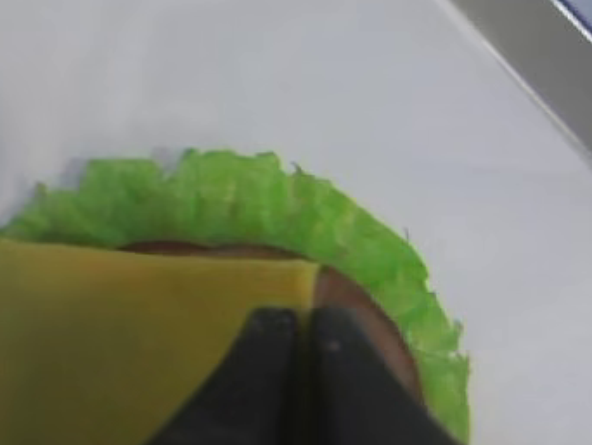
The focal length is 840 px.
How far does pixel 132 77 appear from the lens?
0.22m

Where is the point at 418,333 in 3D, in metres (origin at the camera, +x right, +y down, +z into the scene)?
(0.026, 0.024, 0.181)

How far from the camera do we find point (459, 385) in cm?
17.7

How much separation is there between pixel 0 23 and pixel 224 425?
17.0 cm

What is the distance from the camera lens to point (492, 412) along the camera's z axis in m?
0.20

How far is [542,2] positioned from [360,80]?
48 millimetres

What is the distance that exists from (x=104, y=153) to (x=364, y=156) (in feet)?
0.22

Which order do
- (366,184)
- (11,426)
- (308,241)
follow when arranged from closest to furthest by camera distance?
(11,426)
(308,241)
(366,184)

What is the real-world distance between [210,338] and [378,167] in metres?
0.09

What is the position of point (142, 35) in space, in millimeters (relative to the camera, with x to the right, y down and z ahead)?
(-40, -49, 220)

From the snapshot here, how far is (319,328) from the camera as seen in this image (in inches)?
4.35

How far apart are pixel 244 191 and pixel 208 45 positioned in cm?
5.0

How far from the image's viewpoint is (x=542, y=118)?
0.21m

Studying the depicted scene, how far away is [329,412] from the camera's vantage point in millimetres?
89

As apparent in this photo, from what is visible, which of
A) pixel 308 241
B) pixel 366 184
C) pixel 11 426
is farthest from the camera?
pixel 366 184

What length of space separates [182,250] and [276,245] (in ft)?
0.07

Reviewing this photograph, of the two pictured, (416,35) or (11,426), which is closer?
(11,426)

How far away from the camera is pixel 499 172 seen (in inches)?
8.35

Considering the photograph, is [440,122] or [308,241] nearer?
[308,241]

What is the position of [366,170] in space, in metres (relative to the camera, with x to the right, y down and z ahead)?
(0.018, -0.013, 0.213)

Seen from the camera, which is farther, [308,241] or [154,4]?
[154,4]

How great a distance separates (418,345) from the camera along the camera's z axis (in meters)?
0.18

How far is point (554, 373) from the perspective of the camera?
0.20 m
